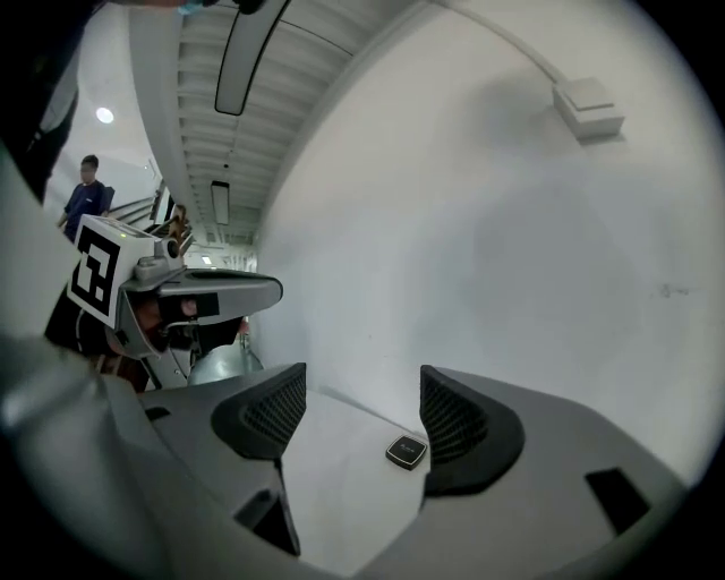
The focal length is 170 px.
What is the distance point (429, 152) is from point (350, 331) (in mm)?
488

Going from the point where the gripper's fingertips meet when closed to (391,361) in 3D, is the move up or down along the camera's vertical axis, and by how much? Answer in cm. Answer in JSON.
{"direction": "down", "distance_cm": 12.3}

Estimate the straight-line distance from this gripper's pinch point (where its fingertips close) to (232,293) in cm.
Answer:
11.0

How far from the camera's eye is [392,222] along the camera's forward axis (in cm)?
36.6

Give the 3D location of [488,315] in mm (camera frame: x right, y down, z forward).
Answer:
(190, 45, 221)

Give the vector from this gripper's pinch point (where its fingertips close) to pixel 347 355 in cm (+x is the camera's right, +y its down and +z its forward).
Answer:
(-4.0, 16.4, 40.2)

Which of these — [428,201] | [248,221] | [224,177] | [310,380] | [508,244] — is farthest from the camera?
[248,221]

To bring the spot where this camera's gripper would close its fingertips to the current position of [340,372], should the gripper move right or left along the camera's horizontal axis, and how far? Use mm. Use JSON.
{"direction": "left", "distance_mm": 67}

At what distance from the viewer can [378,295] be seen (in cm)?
40.3

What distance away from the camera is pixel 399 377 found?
0.353m

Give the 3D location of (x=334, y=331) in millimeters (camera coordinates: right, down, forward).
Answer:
(-93, 155, 565)

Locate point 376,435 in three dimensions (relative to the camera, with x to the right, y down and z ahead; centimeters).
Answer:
(3.2, 33.3, 30.8)

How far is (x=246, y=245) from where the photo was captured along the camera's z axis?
11.713 ft

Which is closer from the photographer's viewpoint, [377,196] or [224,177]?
[377,196]

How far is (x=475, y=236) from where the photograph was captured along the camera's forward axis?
0.768ft

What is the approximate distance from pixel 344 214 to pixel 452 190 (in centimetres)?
34.0

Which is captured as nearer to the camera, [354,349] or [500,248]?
[500,248]

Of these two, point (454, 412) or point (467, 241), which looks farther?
point (467, 241)

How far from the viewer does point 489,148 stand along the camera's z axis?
0.194 meters

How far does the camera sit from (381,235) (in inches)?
15.55

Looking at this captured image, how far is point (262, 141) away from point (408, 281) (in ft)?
6.404

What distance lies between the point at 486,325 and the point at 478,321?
0.046 ft

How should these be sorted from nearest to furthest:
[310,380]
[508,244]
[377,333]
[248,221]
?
[508,244]
[377,333]
[310,380]
[248,221]

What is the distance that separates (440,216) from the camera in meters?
0.279

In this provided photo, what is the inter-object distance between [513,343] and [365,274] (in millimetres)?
344

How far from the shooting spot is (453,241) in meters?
0.263

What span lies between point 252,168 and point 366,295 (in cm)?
220.9
